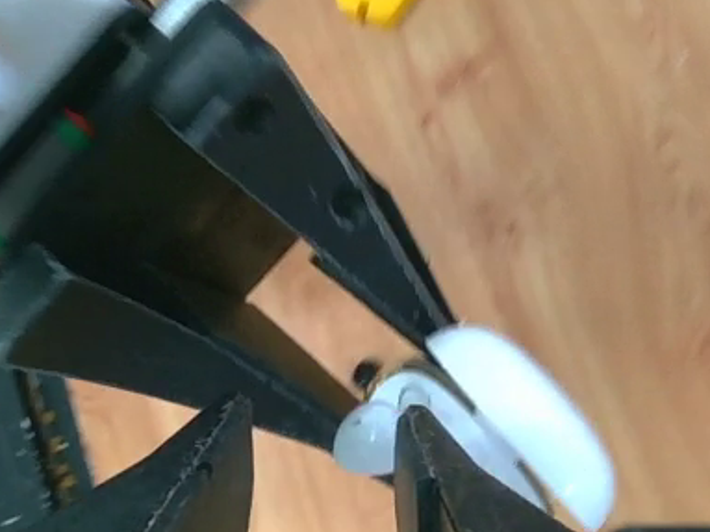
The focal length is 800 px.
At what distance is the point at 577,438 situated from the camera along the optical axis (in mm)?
158

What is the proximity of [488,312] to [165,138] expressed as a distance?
1.023 feet

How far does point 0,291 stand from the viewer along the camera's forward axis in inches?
5.39

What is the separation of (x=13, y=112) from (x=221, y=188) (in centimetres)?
4.7

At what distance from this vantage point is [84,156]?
137mm

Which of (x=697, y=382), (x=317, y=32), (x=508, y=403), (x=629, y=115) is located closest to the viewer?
(x=508, y=403)

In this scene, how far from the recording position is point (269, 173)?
14.7cm

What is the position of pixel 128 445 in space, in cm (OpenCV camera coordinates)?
(-13.5, 10.8, 46.9)

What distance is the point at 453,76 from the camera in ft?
1.504

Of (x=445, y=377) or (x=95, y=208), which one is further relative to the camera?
(x=445, y=377)

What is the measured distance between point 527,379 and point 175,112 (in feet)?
0.277

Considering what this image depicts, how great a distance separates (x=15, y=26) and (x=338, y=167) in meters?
0.061

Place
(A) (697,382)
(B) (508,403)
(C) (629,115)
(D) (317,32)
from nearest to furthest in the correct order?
(B) (508,403), (A) (697,382), (C) (629,115), (D) (317,32)

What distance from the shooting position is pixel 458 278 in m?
0.441

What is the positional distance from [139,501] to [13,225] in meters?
0.066

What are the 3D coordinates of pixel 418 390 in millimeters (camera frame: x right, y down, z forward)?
(14, 27, 174)

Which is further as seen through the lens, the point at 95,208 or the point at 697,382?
the point at 697,382

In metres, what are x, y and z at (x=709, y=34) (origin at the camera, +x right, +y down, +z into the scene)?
(0.189, -0.123, 0.431)

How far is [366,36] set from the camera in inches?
18.62

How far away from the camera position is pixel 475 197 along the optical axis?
0.446 meters

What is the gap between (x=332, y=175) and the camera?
156mm

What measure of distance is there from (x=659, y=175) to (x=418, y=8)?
6.53 inches

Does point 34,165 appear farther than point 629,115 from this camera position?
No
